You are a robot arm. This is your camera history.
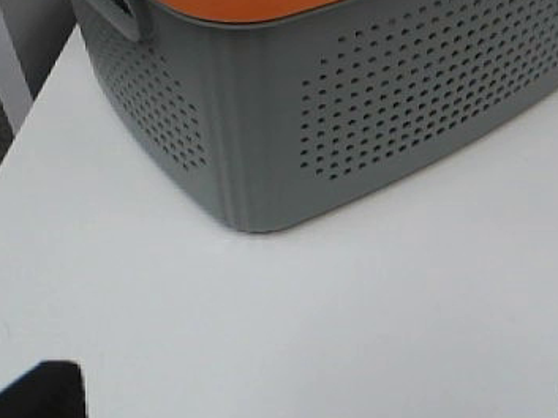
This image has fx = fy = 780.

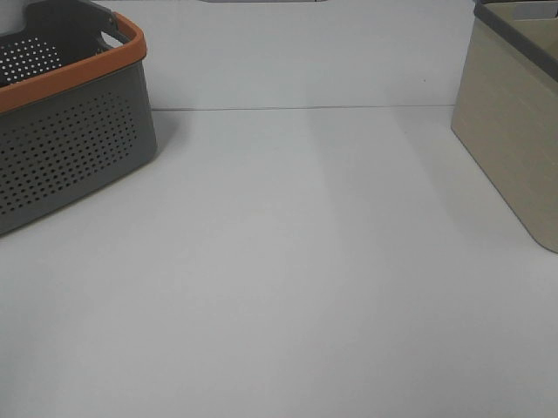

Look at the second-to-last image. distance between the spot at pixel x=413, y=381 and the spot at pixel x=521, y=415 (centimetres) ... 5.8
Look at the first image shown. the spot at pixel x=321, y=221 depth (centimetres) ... 49.8
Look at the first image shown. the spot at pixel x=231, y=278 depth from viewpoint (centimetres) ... 46.9
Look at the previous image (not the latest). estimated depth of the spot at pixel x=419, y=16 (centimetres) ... 40.9
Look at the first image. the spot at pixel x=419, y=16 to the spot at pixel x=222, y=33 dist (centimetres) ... 11.3
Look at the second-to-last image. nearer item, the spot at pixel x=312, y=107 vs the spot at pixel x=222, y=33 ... spot at pixel x=222, y=33
